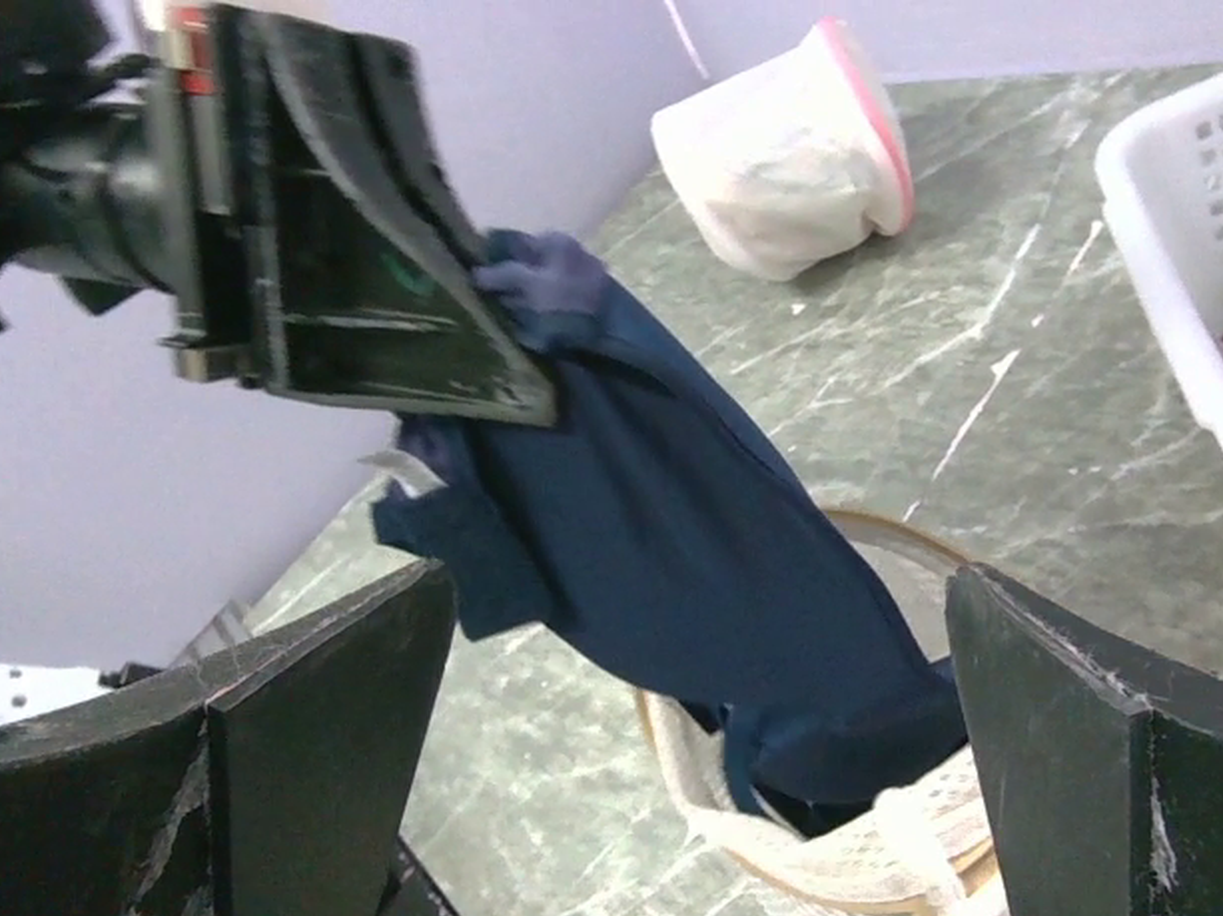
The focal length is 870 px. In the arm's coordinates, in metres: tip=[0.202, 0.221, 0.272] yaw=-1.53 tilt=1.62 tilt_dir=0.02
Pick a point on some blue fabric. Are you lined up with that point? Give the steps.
Blue fabric: at (625, 527)
Spot straight below the gripper: below the picture
Gap right in the picture ≈ -0.054 m
Gap up in the picture ≈ 0.070 m
Picture right, in the arm's axes = (cos(yaw), sin(yaw)) = (cos(-1.53), sin(-1.53)) = (0.041, -0.999)
Picture up, in the arm's axes = (-sin(yaw), cos(yaw)) = (0.999, 0.041)
Move = gap right * picture right + gap up * picture up = -0.054 * (0.041, -0.999) + 0.070 * (0.999, 0.041) = (0.068, 0.057) m
Goal = tip + move = (0.202, 0.221) + (0.068, 0.057) = (0.270, 0.278) m
Length of the move = sqrt(0.068^2 + 0.057^2) = 0.089 m
Lined up (within 0.02 m)? 0.089 >= 0.02, so no
